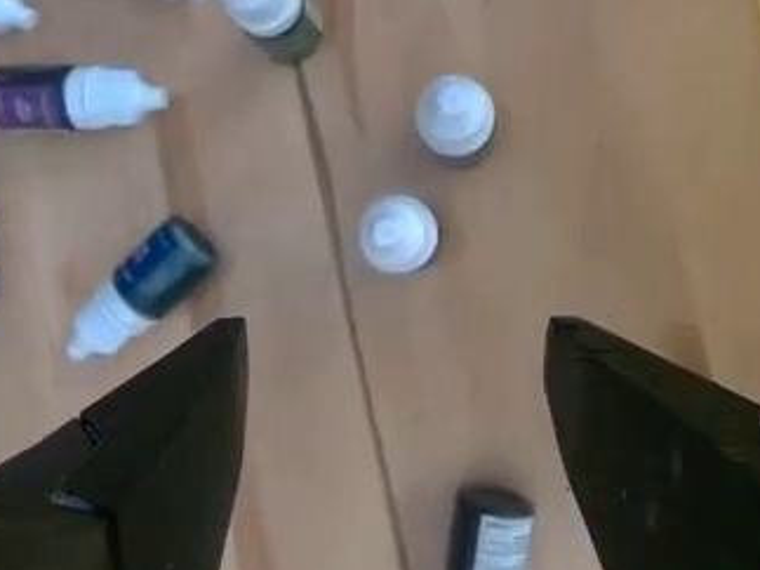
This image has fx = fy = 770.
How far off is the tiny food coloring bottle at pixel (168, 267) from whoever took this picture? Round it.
Around 20 centimetres.
